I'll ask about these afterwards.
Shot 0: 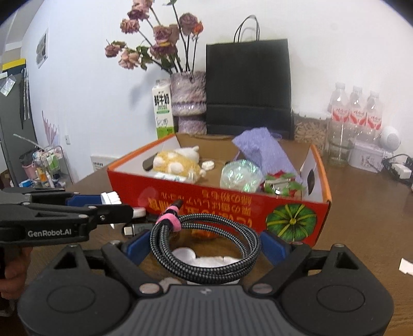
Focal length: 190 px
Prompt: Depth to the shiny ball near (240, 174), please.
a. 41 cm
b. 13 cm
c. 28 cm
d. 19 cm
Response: c

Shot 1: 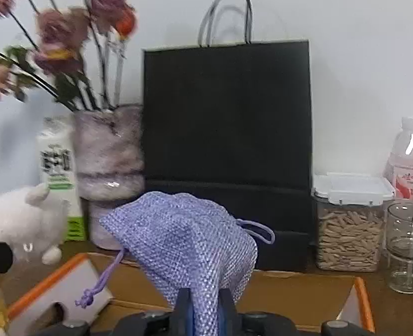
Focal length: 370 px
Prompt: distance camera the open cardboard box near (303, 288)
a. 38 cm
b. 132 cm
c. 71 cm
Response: a

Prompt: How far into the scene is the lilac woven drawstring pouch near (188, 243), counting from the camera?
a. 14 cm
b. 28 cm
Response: a

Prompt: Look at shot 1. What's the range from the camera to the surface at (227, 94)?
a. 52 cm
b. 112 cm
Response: a

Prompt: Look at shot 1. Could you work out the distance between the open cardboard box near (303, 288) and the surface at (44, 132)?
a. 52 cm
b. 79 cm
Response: a

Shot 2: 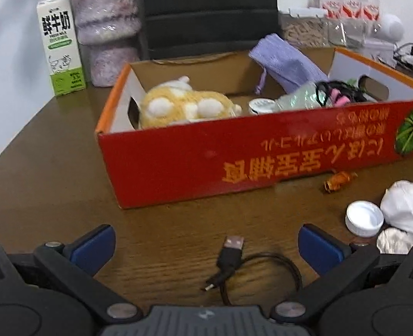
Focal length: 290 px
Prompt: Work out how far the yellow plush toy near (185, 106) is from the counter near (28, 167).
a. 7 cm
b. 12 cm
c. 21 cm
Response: c

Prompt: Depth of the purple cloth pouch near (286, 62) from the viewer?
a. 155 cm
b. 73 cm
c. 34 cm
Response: c

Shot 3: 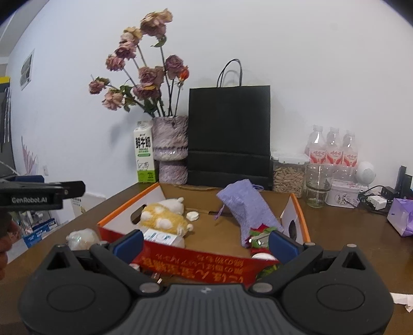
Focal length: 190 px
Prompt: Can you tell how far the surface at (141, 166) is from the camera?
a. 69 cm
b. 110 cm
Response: a

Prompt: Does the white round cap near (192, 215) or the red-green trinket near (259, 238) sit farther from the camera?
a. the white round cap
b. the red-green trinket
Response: a

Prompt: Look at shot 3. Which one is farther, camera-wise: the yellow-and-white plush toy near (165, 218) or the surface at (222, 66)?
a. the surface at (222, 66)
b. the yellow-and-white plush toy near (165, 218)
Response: a

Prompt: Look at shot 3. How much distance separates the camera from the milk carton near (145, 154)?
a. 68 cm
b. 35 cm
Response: a

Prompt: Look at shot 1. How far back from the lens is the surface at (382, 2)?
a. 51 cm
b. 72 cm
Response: a

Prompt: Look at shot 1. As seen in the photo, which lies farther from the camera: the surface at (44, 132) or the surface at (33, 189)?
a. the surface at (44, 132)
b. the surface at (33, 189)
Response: a

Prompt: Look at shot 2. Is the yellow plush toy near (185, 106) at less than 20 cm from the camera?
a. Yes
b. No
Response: b

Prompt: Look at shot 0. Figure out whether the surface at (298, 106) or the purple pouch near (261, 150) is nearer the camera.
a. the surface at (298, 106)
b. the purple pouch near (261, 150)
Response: b

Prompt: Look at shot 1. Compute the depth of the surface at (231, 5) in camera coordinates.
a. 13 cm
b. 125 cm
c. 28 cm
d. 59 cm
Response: d

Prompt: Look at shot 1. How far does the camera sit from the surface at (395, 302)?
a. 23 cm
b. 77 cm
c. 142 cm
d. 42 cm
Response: d

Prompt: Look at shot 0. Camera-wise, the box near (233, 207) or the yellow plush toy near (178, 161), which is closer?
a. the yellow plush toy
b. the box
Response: b

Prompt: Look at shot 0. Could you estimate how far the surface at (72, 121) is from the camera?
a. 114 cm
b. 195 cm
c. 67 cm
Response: a

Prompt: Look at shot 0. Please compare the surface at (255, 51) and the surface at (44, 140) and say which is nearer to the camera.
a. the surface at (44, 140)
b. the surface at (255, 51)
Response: b

